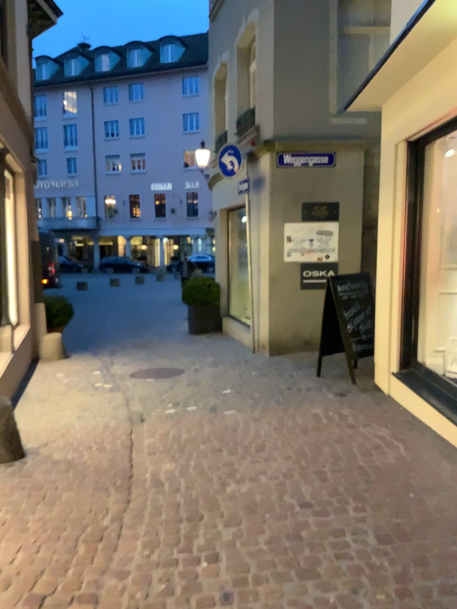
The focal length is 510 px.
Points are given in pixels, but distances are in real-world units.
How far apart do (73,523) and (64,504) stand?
25 cm

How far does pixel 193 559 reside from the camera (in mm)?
2412

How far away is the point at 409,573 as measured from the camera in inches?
87.8

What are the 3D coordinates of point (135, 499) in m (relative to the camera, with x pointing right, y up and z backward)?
(-0.55, -1.22, -3.08)

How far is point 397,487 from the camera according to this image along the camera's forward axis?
3086 mm

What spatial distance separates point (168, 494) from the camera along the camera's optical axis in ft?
10.3

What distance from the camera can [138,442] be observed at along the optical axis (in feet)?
13.4

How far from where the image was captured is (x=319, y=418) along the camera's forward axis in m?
4.58

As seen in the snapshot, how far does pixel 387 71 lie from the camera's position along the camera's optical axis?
169 inches

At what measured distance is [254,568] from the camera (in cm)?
231

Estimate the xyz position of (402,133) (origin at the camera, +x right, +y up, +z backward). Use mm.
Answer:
(1555, 1465, -4543)

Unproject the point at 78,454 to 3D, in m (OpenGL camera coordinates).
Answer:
(-1.12, -1.17, -3.82)

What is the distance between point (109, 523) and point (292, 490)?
1096mm

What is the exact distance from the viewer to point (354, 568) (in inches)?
89.6

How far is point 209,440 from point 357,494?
1436 millimetres
